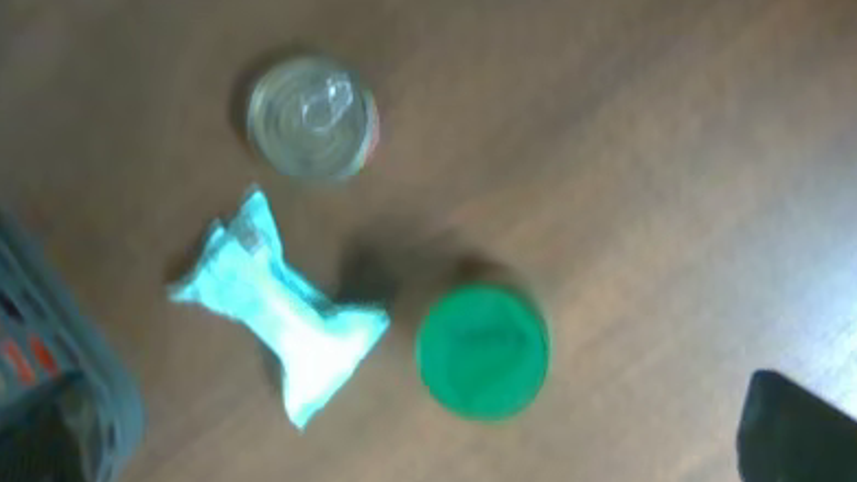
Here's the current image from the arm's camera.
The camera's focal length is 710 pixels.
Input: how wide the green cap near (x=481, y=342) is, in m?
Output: approx. 0.065m
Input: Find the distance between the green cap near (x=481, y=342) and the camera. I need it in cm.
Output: approx. 35.0cm
